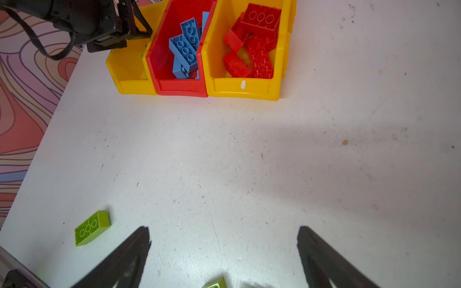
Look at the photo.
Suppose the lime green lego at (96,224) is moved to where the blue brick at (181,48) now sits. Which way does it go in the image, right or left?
right

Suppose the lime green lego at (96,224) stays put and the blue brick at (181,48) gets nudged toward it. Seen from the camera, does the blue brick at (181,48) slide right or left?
left

